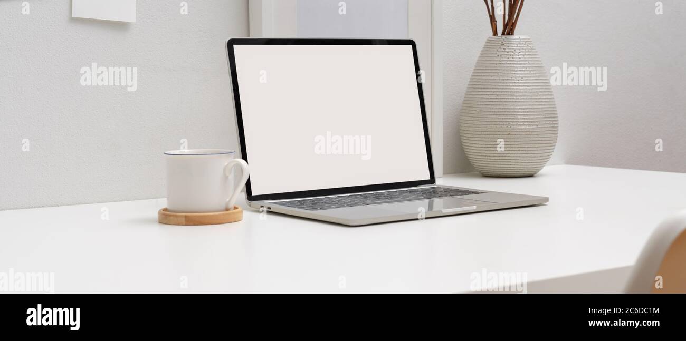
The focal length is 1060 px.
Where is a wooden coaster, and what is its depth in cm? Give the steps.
Location: (199, 217)
Edges: (157, 218), (242, 216)
Size in pixels = sqrt((242 - 157)^2 + (218 - 216)^2) = 85 px
Physical size ≈ 9.9 cm
Distance = focal length * physical size / size in pixels = 1060 * 9.9 / 85 = 123.5 cm
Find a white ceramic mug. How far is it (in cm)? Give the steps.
Location: (202, 180)
Edges: (167, 185), (247, 174)
Size in pixels = sqrt((247 - 167)^2 + (185 - 174)^2) = 81 px
Physical size ≈ 9.6 cm
Distance = focal length * physical size / size in pixels = 1060 * 9.6 / 81 = 125.6 cm
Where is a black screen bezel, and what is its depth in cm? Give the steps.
Location: (325, 41)
Edges: (230, 72), (432, 165)
Size in pixels = sqrt((432 - 230)^2 + (165 - 72)^2) = 222 px
Physical size ≈ 29.6 cm
Distance = focal length * physical size / size in pixels = 1060 * 29.6 / 222 = 141.3 cm
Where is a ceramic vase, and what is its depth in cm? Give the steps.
Location: (509, 109)
Edges: (507, 175), (509, 36)
Size in pixels = sqrt((509 - 507)^2 + (175 - 36)^2) = 139 px
Physical size ≈ 21.9 cm
Distance = focal length * physical size / size in pixels = 1060 * 21.9 / 139 = 167.0 cm
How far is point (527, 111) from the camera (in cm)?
164.4
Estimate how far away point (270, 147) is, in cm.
137.7
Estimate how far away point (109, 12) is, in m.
1.382
